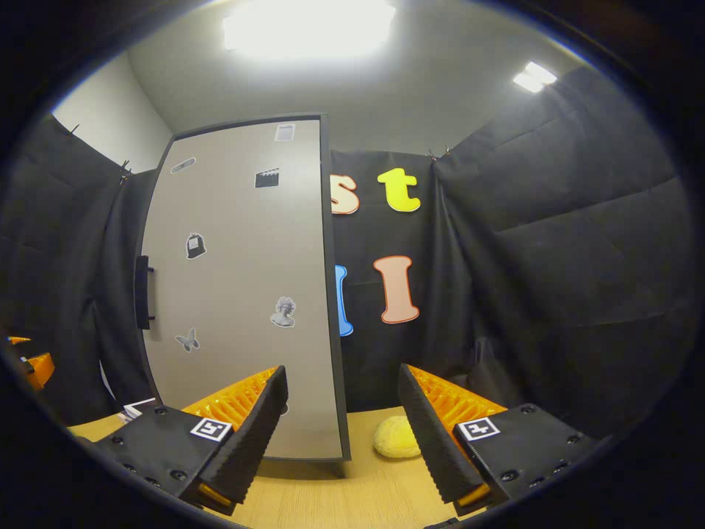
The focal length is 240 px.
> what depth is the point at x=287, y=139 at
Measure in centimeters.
Approx. 38.4 cm
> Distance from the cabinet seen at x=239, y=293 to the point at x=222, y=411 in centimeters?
Approx. 28.5 cm
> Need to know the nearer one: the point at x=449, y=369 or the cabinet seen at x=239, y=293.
The cabinet seen at x=239, y=293
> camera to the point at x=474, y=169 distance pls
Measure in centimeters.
Approx. 75.4 cm
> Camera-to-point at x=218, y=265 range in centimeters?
Approx. 33.2 cm
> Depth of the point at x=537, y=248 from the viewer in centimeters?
Approx. 49.6 cm
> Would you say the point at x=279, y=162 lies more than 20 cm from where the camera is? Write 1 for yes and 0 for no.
1
